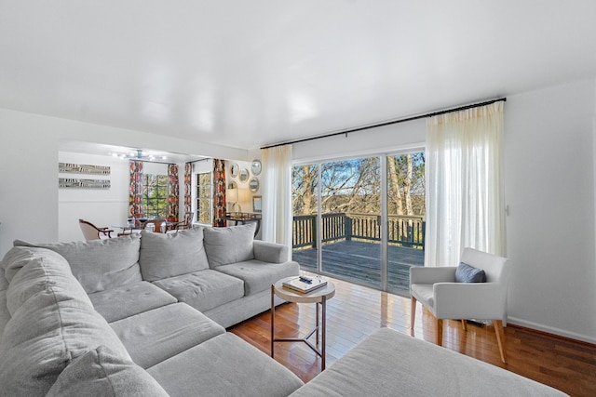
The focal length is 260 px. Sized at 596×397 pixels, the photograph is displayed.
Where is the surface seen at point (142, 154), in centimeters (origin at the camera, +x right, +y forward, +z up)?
(-331, 561, 93)

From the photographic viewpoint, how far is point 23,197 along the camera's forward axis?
10.5ft

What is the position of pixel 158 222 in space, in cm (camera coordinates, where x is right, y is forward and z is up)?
(-266, 503, -46)

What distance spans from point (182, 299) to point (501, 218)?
312cm

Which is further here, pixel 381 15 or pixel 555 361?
pixel 555 361

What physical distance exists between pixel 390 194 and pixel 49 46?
3690 mm

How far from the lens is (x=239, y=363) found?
1.29m

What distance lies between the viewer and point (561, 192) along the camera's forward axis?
2.45 metres

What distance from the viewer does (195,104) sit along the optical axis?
2936 millimetres

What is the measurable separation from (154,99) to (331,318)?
2978 mm

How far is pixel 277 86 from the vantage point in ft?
8.12

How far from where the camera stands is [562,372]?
1934 mm

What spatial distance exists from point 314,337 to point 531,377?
1.61 m

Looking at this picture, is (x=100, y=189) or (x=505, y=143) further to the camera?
(x=100, y=189)

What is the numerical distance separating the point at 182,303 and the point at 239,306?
70 cm

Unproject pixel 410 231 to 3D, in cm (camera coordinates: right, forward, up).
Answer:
(157, 369, -46)

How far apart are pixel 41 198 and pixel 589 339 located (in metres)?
6.02

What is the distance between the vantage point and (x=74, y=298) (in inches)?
41.4

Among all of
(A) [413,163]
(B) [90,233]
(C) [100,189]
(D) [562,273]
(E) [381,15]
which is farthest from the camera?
(C) [100,189]

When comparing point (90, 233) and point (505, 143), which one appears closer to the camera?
point (505, 143)

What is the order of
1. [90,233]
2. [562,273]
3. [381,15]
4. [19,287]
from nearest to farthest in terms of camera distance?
[19,287] → [381,15] → [562,273] → [90,233]

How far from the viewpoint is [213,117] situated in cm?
343

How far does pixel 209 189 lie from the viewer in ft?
22.3
